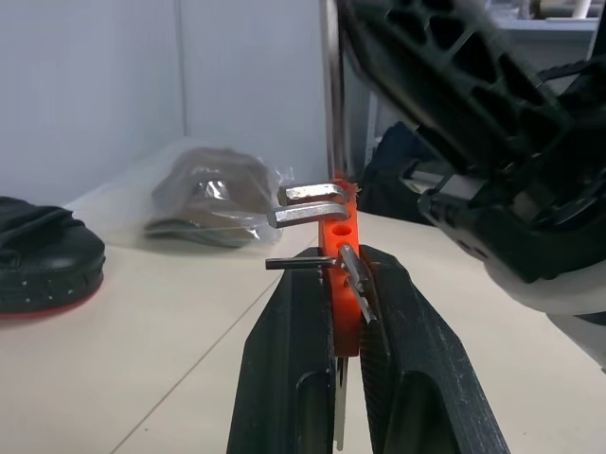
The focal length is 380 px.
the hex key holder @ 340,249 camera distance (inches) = 3.2
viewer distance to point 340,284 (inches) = 3.1
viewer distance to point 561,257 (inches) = 3.6
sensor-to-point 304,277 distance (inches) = 3.0
